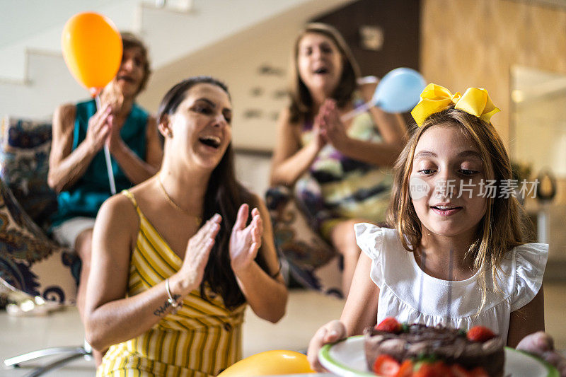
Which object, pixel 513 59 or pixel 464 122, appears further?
pixel 513 59

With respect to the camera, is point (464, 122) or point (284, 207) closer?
point (464, 122)

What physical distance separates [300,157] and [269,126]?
1.59 meters

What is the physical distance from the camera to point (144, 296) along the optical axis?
0.91m

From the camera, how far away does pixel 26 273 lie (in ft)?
4.62

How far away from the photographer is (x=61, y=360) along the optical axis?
5.66ft

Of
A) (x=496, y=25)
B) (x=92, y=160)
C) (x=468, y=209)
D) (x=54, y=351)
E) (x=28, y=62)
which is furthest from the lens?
(x=496, y=25)

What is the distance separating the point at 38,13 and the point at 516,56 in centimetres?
310

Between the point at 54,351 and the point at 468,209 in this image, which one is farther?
the point at 54,351

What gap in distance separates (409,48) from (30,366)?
114 inches

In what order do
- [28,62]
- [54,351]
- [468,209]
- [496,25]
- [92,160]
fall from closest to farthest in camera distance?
[468,209], [92,160], [54,351], [28,62], [496,25]

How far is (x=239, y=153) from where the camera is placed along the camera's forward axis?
127 inches

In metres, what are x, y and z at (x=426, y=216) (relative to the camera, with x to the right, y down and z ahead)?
(0.18, 0.03, 0.68)

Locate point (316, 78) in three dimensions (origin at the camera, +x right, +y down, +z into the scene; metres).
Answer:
(0.11, -0.38, 1.87)

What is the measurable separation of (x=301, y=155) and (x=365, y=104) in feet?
0.91

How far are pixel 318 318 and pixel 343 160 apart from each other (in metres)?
0.83

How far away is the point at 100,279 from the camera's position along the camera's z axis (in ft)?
3.06

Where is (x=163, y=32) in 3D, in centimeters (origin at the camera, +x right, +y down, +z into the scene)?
(-51, -67, 234)

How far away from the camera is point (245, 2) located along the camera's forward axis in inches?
101

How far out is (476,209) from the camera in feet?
2.18

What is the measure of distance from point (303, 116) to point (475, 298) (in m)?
1.29

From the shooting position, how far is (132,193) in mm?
1046

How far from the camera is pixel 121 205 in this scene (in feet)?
3.29
